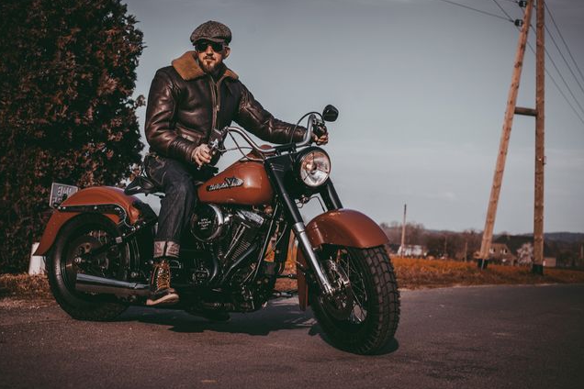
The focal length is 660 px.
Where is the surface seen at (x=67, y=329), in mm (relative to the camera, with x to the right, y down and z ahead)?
(-1651, 996, 4832)

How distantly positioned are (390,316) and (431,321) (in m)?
2.66

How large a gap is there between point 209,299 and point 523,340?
2782 mm

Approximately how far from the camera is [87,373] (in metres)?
3.50

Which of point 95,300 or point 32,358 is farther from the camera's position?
point 95,300

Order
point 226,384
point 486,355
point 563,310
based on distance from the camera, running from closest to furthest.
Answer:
point 226,384, point 486,355, point 563,310

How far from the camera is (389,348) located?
15.7 feet

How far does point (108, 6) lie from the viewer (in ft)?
34.3

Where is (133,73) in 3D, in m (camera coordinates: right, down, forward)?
(-2.57, -1.96, 10.62)

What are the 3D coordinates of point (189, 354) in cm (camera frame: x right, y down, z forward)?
(-65, 101, 415)

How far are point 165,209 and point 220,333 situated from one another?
3.60 ft

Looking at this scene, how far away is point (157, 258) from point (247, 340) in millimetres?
896

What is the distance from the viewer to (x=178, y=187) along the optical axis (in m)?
4.80

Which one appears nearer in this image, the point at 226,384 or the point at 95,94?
the point at 226,384

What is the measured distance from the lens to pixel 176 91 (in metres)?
5.24

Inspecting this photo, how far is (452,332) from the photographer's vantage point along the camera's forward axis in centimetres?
593

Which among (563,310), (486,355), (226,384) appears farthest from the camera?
(563,310)

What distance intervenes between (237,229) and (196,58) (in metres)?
1.59

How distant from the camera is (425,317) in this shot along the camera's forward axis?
6.99m

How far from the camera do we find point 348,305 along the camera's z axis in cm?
444

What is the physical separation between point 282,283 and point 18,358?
259 inches

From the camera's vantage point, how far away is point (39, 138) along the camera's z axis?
936cm
